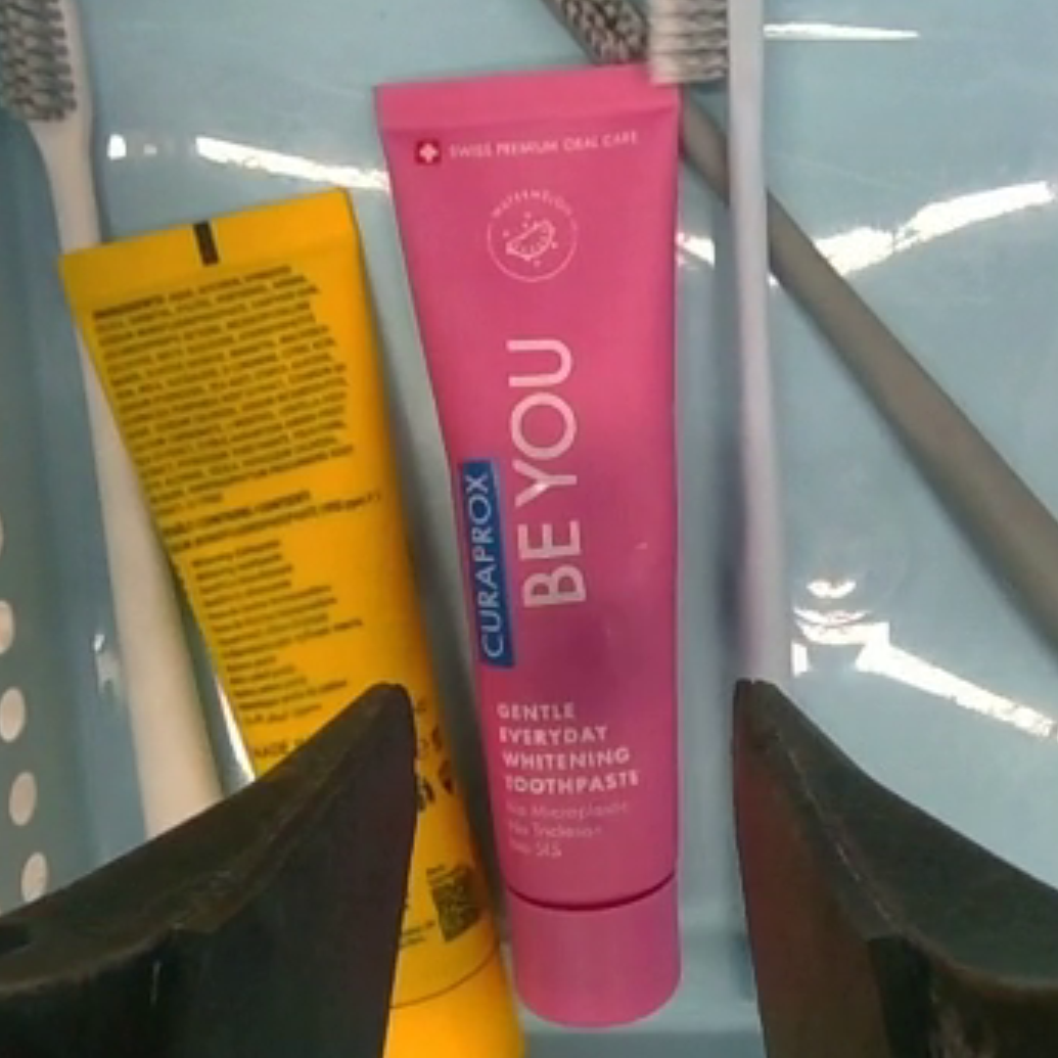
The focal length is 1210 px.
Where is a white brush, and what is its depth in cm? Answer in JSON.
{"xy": [29, 13], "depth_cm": 17.2}
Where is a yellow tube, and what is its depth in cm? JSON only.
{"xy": [225, 326], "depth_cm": 18.5}
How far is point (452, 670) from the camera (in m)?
0.21
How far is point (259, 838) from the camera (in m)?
0.10
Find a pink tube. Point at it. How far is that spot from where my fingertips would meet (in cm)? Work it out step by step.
Where the fingertips would meet: pixel (572, 715), depth ≈ 14.9 cm
Pink tube: pixel (532, 179), depth ≈ 17.8 cm
Ahead = object depth - fingertip depth = 17.8 - 14.9 = 2.9 cm
Right of the fingertips ≈ -0.7 cm
Down from the fingertips ≈ -7.6 cm
Distance = √(ahead² + right² + down²) = √(2.9² + (-0.7)² + (-7.6)²) = 8.2 cm
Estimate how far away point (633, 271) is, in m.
0.18
